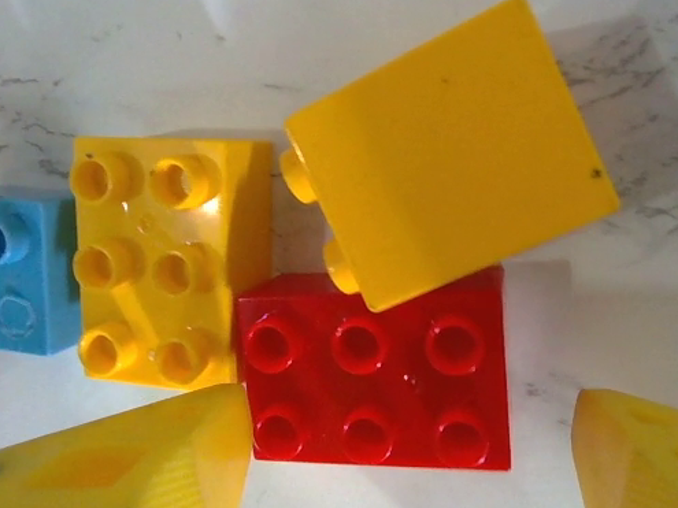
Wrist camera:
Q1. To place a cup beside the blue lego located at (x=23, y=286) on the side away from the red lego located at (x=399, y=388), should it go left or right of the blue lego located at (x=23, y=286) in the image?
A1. left

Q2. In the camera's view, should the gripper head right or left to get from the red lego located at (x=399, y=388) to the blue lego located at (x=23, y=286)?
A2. left

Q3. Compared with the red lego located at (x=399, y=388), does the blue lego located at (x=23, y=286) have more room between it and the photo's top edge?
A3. no

